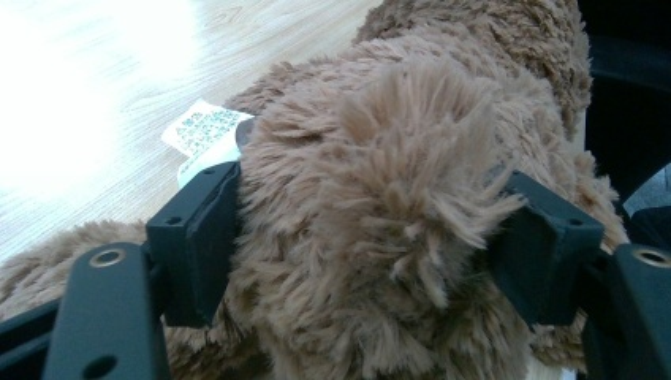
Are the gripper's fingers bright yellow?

No, the gripper's fingers are dark, close to black.

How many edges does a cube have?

Twelve edges

What's the camera's distance to the bear at (396, 182)? Report lengths in meters.

0.079

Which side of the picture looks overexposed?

The left side is overexposed, with a bright white glare on the surface there.

How far does the surface at (314, 208) sit from the surface at (249, 157)? Report lengths in meters.

0.034

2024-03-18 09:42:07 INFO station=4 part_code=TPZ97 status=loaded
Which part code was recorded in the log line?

The recorded part code is TPZ97.

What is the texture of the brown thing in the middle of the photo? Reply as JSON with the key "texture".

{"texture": "fluffy"}

